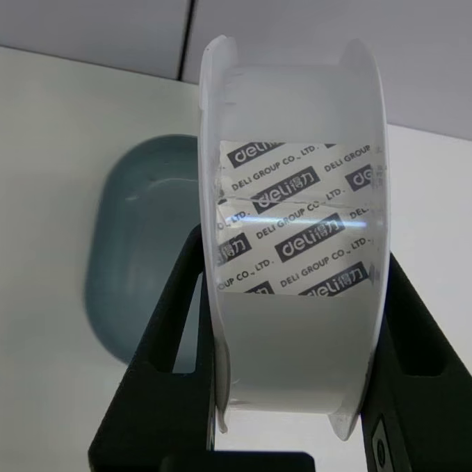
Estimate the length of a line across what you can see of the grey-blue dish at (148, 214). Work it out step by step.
Real size ≈ 12.5 cm
Edge pixels: (91, 324), (185, 136)
Size in pixels = √((185 − 91)² + (324 − 136)²) = 210 px
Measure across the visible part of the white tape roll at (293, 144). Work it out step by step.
Real size ≈ 3.2 cm
Edge pixels: (203, 238), (387, 238)
Size in pixels = 387 − 203 = 184 px
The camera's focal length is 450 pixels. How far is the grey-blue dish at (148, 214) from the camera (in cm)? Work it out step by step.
Distance from the camera = focal length × real size ÷ size in pixels = 450 × 12.5 ÷ 210 = 26.8 cm
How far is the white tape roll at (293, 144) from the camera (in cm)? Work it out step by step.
Distance from the camera = focal length × real size ÷ size in pixels = 450 × 3.2 ÷ 184 = 7.8 cm
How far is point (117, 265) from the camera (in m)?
0.263
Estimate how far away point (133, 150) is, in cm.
26.7
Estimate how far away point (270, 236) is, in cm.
8.0
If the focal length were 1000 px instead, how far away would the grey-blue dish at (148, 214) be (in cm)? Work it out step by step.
Distance from the camera = focal length × real size ÷ size in pixels = 1000 × 12.5 ÷ 210 = 59.5 cm
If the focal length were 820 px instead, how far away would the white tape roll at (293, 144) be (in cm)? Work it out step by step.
Distance from the camera = focal length × real size ÷ size in pixels = 820 × 3.2 ÷ 184 = 14.3 cm
